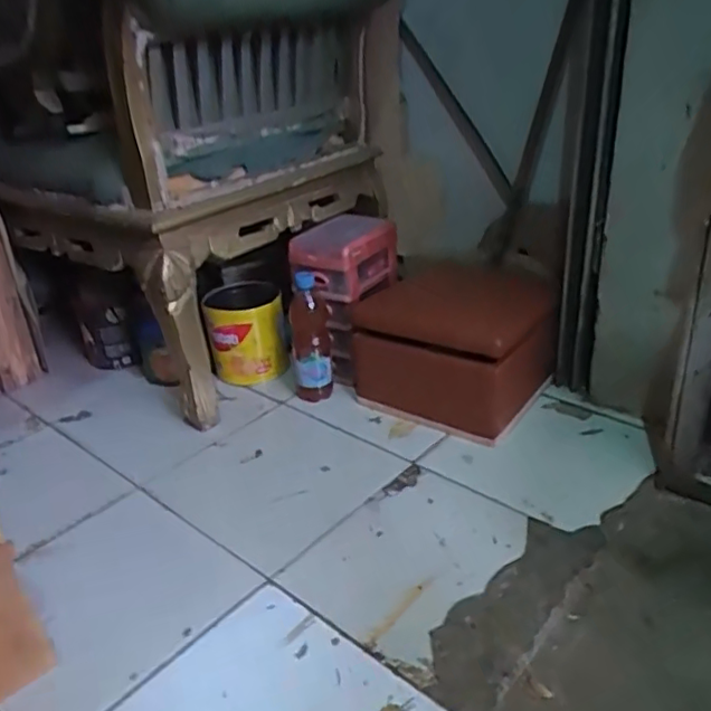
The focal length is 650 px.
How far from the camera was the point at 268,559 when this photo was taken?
0.830 m

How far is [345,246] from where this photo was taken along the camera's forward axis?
106.9 cm

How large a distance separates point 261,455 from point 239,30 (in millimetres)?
679

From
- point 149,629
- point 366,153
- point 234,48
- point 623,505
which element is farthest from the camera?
point 366,153

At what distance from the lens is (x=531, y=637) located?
71.9cm

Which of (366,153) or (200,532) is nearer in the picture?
(200,532)

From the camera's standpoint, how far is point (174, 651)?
0.715 m

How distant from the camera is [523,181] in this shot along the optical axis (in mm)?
1175

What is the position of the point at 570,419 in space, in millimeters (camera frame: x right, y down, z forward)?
(349, 104, 1052)

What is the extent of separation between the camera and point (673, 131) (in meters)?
0.905

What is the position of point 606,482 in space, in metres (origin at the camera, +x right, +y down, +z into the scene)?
(0.356, 0.180, 0.922)

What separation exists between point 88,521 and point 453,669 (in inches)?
21.34

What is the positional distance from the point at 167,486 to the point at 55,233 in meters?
0.447

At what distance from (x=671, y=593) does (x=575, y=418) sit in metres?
0.340

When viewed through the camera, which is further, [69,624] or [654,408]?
[654,408]

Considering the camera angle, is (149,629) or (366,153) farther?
(366,153)

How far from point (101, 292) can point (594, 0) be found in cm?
95.4

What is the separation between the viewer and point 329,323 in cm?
114.3

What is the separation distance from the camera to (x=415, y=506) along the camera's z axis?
0.896 m

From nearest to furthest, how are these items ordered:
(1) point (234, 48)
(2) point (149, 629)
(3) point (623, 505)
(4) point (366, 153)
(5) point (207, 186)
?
(2) point (149, 629)
(3) point (623, 505)
(5) point (207, 186)
(1) point (234, 48)
(4) point (366, 153)

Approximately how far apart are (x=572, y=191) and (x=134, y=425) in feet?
2.714

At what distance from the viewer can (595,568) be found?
0.809 metres

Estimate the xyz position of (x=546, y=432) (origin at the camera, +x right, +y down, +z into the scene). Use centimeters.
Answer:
(30.2, 12.2, 103.0)
